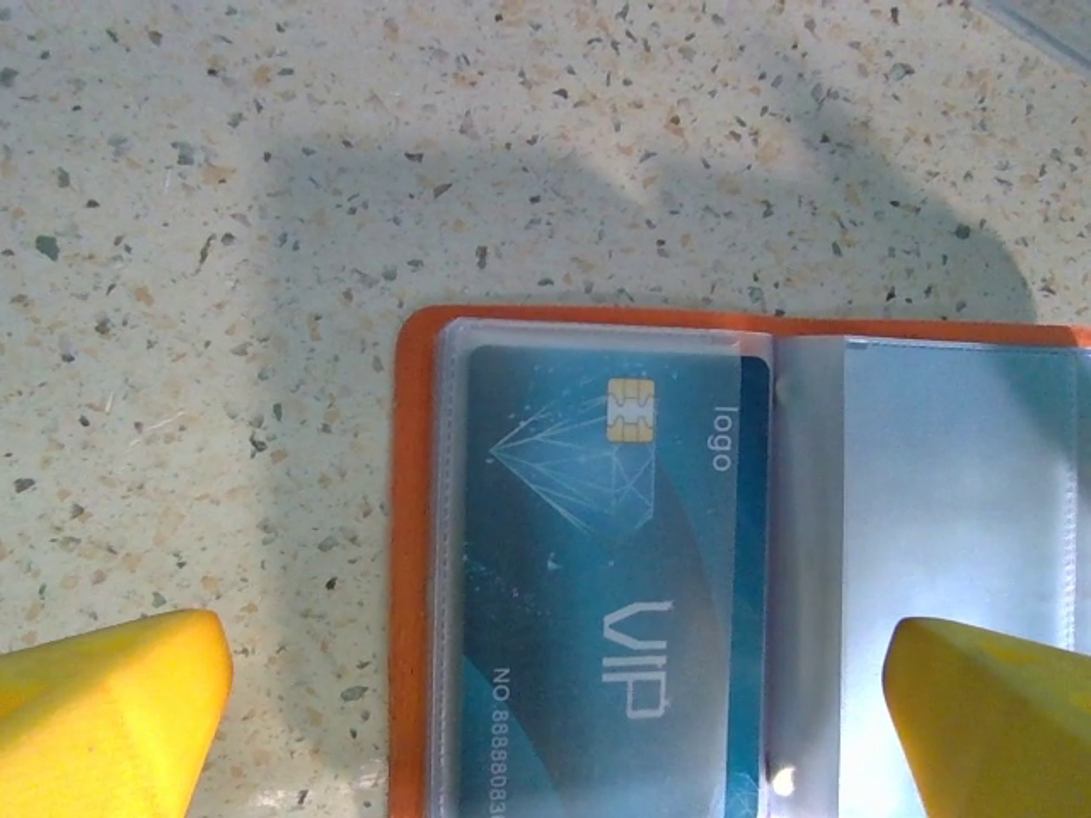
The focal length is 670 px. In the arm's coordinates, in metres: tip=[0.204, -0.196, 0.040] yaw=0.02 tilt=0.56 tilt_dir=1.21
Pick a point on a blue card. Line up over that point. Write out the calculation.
Blue card: at (616, 481)
Going straight down, the gripper lands at: (529, 615)
Gap right in the image: about 0.014 m
Gap up in the image: about 0.023 m
Image right, in the arm's axes = (cos(yaw), sin(yaw)) = (cos(0.02), sin(0.02)) = (1.000, 0.020)
Image up, in the arm's axes = (-sin(yaw), cos(yaw)) = (-0.020, 1.000)
Move = gap right * image right + gap up * image up = 0.014 * (1.000, 0.020) + 0.023 * (-0.020, 1.000) = (0.014, 0.023) m
Goal = tip + move = (0.204, -0.196) + (0.014, 0.023) = (0.218, -0.173) m
Length of the move = sqrt(0.014^2 + 0.023^2) = 0.027 m
Already lined up (within 0.02 m)? 0.027 >= 0.02, so no
